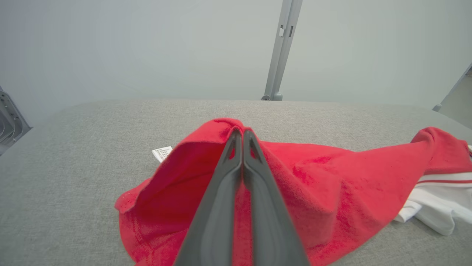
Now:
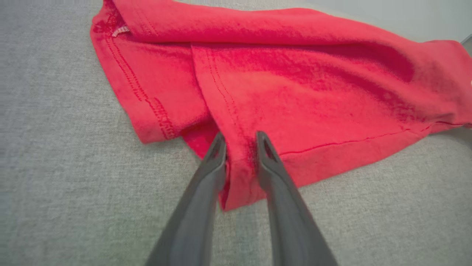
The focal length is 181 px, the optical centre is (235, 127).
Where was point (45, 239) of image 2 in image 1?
out of view
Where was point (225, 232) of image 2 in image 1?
out of view
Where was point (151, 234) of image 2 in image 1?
out of view
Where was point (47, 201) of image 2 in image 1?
out of view
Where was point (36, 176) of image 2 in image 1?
out of view
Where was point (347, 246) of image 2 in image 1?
out of view
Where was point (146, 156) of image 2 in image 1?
out of view
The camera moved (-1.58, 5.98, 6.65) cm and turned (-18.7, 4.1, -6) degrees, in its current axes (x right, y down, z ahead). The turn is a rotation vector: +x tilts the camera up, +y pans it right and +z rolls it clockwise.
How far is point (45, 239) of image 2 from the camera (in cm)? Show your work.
Same point in image 1: out of view, so can't triangulate
Depth: about 8.1 cm
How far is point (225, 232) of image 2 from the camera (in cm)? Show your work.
Same point in image 1: out of view, so can't triangulate
Depth: about 10.1 cm
